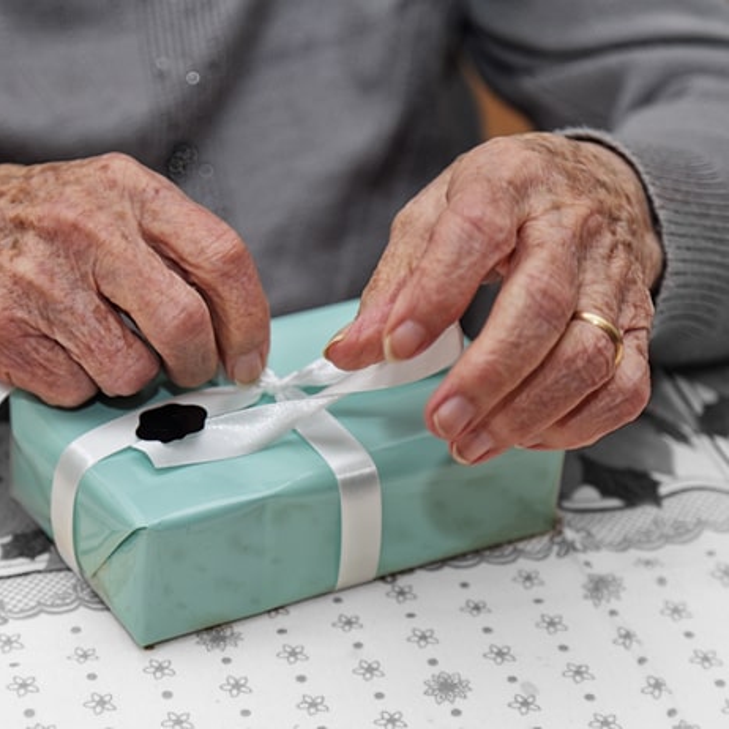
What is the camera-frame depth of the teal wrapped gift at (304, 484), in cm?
96.1
